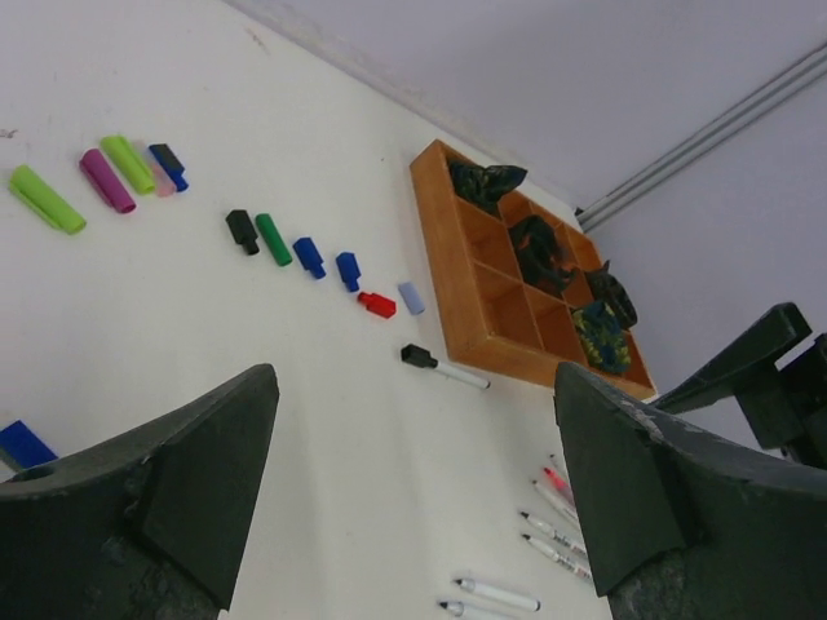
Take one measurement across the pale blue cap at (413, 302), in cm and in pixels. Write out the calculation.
Actual span ≈ 3.3 cm
Edges: (403, 282), (420, 314)
Span in pixels = √((420 − 403)² + (314 − 282)²) = 36 px
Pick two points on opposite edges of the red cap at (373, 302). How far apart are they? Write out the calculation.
Actual span ≈ 3.4 cm
Edges: (358, 296), (395, 312)
Span in pixels = √((395 − 358)² + (312 − 296)²) = 40 px
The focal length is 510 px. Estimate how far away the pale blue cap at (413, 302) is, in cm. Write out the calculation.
Depth = focal length × actual span / span in pixels = 510 × 3.3 / 36 = 46.8 cm
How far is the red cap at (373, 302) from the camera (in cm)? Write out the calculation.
Depth = focal length × actual span / span in pixels = 510 × 3.4 / 40 = 43.4 cm
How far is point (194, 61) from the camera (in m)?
0.423
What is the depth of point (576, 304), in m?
0.666
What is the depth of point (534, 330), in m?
0.509
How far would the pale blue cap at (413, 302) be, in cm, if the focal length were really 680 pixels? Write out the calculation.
Depth = focal length × actual span / span in pixels = 680 × 3.3 / 36 = 62.3 cm
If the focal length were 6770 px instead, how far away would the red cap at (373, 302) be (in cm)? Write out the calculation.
Depth = focal length × actual span / span in pixels = 6770 × 3.4 / 40 = 575.5 cm
